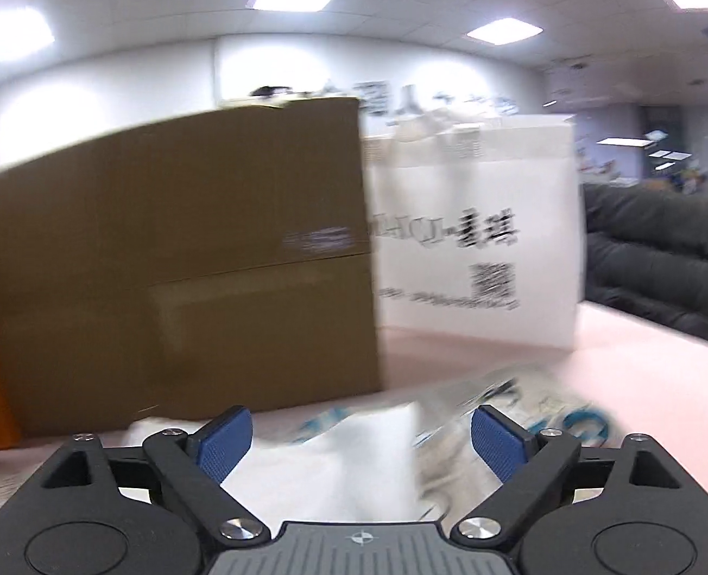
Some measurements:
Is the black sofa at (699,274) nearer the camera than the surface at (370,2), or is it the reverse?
the black sofa at (699,274)
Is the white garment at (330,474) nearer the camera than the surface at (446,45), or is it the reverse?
the white garment at (330,474)
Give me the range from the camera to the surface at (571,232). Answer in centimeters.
36.1 centimeters
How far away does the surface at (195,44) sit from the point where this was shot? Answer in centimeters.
322.8 centimeters
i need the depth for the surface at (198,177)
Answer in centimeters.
30.4 centimeters
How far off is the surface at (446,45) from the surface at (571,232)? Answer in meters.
4.781 meters
